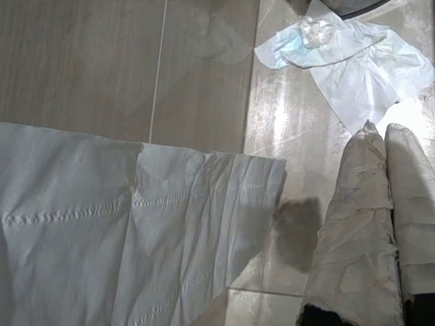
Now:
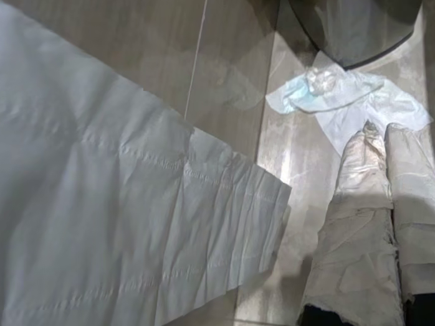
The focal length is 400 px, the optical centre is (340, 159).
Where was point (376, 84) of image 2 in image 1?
[377, 35]
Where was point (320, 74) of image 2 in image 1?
[314, 24]
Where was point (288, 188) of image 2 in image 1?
[281, 162]
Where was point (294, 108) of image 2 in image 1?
[286, 63]
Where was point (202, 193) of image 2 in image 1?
[165, 215]
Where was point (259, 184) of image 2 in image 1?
[245, 173]
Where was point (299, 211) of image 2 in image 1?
[295, 177]
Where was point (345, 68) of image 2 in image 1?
[343, 17]
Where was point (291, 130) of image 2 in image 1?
[283, 87]
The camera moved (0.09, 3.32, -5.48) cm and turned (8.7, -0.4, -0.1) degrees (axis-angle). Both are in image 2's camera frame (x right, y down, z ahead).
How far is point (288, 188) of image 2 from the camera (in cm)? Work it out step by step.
In image 1: (281, 162)
Lens distortion: small
Without the rotation = (281, 162) rotated by (-8.7, 0.4, 0.1) degrees = (283, 223)
Shift in y = 223 − 188 = 35 px
Pixels from centre = 223 − 159 = 64 px
Depth = (focal length × move down − pixels from centre × move ahead) ÷ shift = (400 × 3.32 − 64 × (-5.48)) ÷ 35 = (1328 − (-350.72)) ÷ 35 = 1678.72 ÷ 35 = 48.0 cm
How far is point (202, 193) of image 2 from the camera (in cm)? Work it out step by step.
In image 1: (165, 215)
Lens distortion: small
Without the rotation = (165, 215) rotated by (-8.7, 0.4, 0.1) degrees = (162, 278)
Shift in y = 278 − 193 = 85 px
Pixels from centre = 278 − 159 = 119 px
Depth = (focal length × move down − pixels from centre × move ahead) ÷ shift = (400 × 3.32 − 119 × (-5.48)) ÷ 85 = (1328 − (-652.12)) ÷ 85 = 1980.12 ÷ 85 = 23.3 cm
